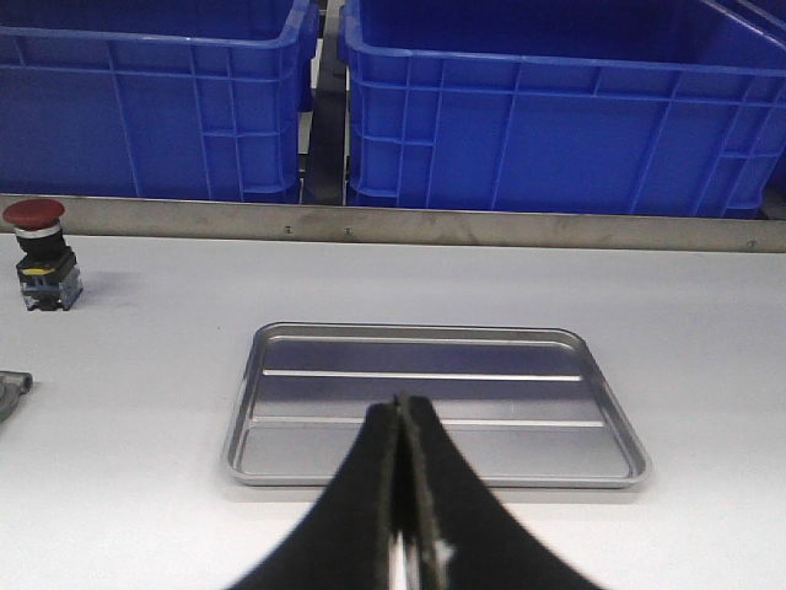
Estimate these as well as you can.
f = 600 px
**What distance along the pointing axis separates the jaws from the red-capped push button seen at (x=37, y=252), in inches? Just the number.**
12.4

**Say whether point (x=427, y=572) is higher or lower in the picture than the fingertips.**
lower

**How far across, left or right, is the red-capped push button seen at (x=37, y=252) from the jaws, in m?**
left: 0.256

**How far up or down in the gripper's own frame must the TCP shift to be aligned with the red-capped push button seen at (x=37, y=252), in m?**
down: 0.063

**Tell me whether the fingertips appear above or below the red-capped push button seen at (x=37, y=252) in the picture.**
below

